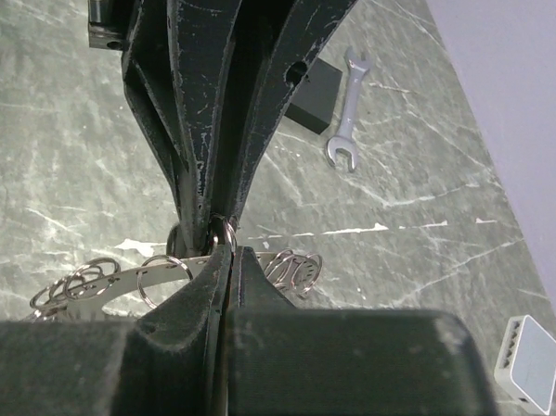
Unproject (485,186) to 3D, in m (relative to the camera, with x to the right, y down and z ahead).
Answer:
(0.324, -0.033, 0.649)

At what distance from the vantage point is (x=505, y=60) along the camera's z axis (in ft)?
2.205

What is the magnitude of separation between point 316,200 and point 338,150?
0.278 feet

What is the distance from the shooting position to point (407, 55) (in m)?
0.686

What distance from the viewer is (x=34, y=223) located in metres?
0.331

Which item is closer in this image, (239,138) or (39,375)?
(39,375)

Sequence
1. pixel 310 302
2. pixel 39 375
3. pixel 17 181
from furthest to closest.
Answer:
pixel 310 302 → pixel 17 181 → pixel 39 375

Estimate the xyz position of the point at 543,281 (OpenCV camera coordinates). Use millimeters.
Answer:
(397, 110, 626)

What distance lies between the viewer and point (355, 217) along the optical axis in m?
0.502

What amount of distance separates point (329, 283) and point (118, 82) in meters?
0.316

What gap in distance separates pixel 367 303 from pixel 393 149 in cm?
23.2

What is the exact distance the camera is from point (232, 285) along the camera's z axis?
10.2 centimetres

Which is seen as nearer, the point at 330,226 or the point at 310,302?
the point at 310,302

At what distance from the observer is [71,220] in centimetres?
34.6

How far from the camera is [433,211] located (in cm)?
57.0

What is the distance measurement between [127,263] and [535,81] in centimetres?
64.4

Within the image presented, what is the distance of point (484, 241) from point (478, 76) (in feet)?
0.986

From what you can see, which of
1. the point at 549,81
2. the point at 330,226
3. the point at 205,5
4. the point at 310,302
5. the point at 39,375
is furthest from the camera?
the point at 549,81

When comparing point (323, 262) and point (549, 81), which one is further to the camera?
point (549, 81)

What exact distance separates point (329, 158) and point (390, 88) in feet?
0.661

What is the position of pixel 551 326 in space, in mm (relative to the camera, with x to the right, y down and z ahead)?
(390, 170, 597)

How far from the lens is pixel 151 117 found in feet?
0.553

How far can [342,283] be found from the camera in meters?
0.456
